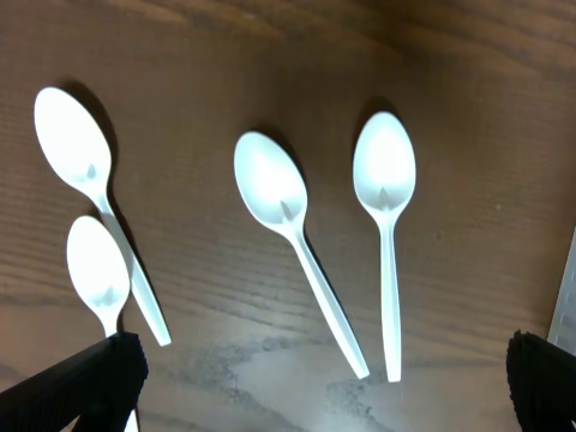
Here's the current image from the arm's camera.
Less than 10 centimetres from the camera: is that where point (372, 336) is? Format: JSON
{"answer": false}

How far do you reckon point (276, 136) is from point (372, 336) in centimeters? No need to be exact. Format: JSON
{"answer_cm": 14}

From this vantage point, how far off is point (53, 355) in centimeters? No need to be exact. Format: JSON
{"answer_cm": 26}

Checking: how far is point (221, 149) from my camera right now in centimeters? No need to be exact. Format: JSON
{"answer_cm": 25}

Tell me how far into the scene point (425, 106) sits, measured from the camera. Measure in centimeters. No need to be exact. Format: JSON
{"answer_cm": 23}

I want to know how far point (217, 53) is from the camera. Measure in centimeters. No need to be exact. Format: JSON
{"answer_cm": 24}

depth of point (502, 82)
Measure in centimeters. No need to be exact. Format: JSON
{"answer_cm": 23}

